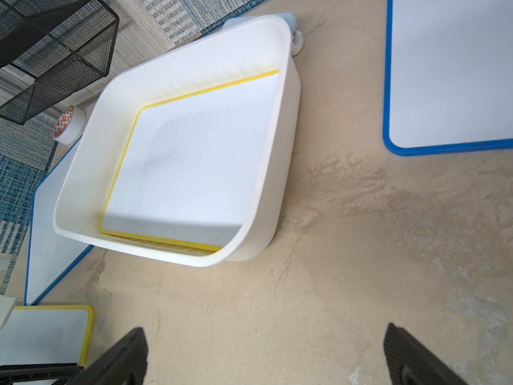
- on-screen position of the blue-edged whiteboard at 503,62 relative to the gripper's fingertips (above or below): Above.
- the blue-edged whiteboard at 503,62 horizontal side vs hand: Right.
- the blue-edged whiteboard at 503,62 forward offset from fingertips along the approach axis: 17.1 centimeters.
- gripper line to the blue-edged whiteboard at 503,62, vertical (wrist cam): 9.6 centimeters up.
